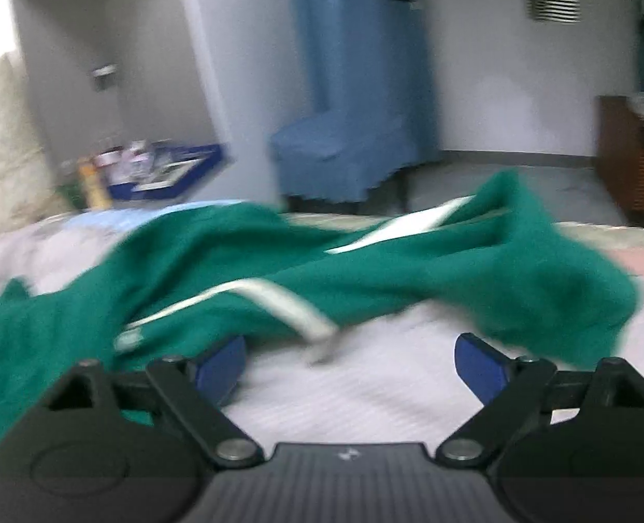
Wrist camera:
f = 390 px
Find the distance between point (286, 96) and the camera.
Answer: 64.5 in
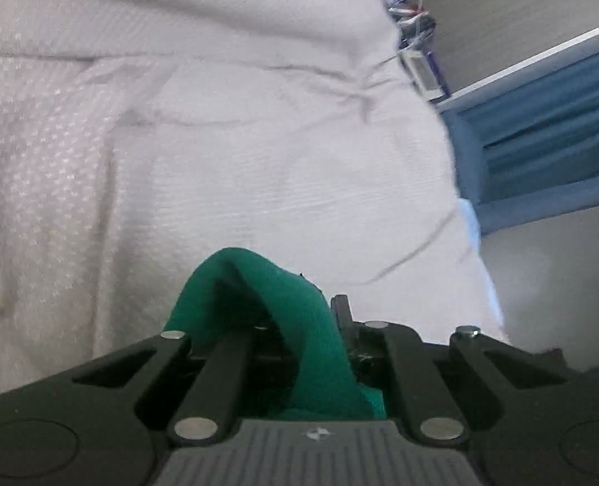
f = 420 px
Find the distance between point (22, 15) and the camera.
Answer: 6.5 in
